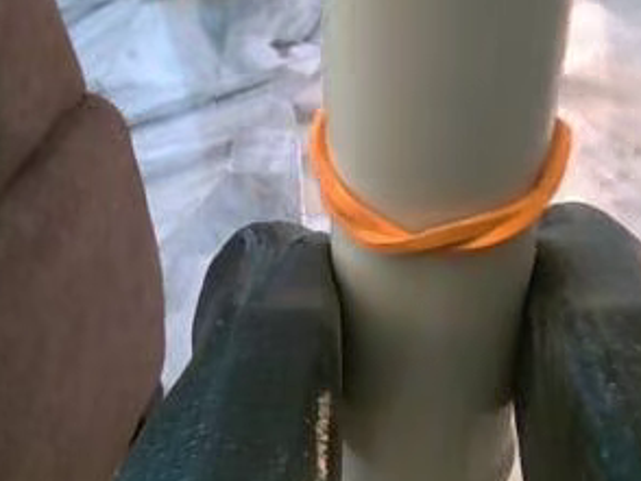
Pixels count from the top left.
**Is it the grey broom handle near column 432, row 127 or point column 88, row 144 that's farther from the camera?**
Point column 88, row 144

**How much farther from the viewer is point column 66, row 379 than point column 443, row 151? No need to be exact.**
0.78 m

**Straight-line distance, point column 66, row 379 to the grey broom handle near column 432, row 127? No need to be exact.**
0.83 m

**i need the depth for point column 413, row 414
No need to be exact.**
0.09 m

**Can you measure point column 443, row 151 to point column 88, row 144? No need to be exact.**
0.85 m

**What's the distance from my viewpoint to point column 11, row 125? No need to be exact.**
0.82 m

